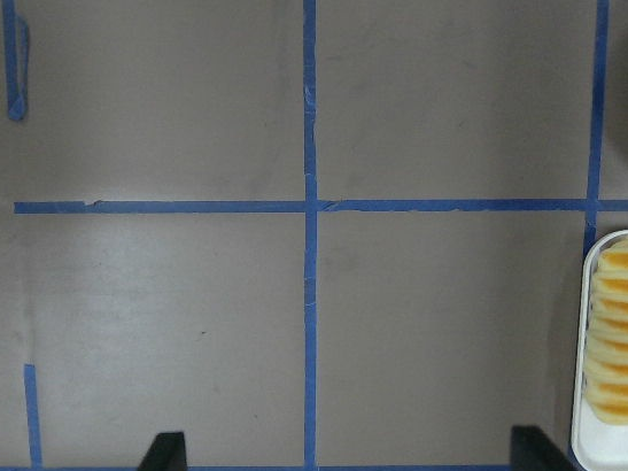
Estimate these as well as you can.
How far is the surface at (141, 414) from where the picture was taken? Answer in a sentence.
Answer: That's 46.8 centimetres.
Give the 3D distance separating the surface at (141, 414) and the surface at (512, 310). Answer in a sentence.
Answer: It's about 33.9 centimetres.
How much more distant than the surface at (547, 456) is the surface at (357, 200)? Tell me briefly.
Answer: Roughly 32.3 centimetres farther from the camera.
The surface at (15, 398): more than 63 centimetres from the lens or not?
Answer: No.
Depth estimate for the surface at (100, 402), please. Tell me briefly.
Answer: 46.6 centimetres.
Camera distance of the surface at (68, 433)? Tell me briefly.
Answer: About 46.9 centimetres from the camera.
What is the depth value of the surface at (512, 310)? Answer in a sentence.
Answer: The camera is 46.2 centimetres from the surface at (512, 310).
